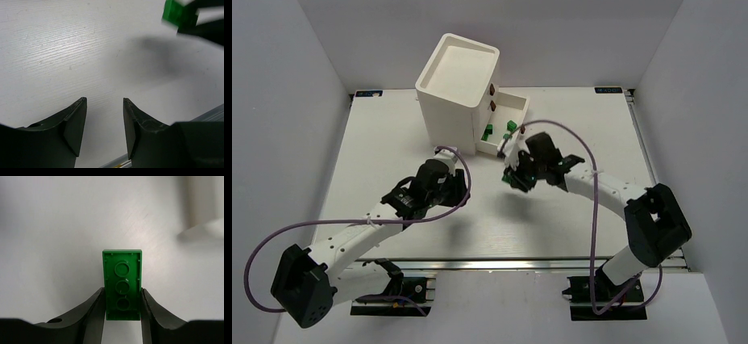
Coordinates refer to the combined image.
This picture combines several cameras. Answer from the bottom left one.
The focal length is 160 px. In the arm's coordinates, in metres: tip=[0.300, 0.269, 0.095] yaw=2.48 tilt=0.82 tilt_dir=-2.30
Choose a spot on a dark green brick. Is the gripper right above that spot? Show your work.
Dark green brick: at (122, 261)
Spot straight below the gripper: (123, 292)
Gap right in the image: about -0.002 m
Gap up in the image: about 0.028 m
Image right, in the arm's axes = (cos(yaw), sin(yaw)) = (cos(2.48), sin(2.48)) = (-0.789, 0.614)
Image up, in the arm's axes = (-sin(yaw), cos(yaw)) = (-0.614, -0.789)
Move = gap right * image right + gap up * image up = -0.002 * (-0.789, 0.614) + 0.028 * (-0.614, -0.789) = (-0.016, -0.023) m
Target = tip + move = (0.300, 0.269) + (-0.016, -0.023) = (0.284, 0.246) m
Distance to move = sqrt((-0.016)^2 + (-0.023)^2) = 0.028 m
Lined up (within 0.02 m)? 0.028 >= 0.02, so no
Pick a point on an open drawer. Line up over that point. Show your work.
Open drawer: at (212, 229)
Spot straight below the gripper: (123, 292)
Gap right in the image: about 0.091 m
Gap up in the image: about 0.062 m
Image right, in the arm's axes = (cos(yaw), sin(yaw)) = (cos(2.48), sin(2.48)) = (-0.789, 0.614)
Image up, in the arm's axes = (-sin(yaw), cos(yaw)) = (-0.614, -0.789)
Move = gap right * image right + gap up * image up = 0.091 * (-0.789, 0.614) + 0.062 * (-0.614, -0.789) = (-0.110, 0.007) m
Target = tip + move = (0.300, 0.269) + (-0.110, 0.007) = (0.190, 0.276) m
Distance to move = sqrt((-0.110)^2 + 0.007^2) = 0.110 m
Lined up before moving (within 0.02 m)? 0.110 >= 0.02, so no
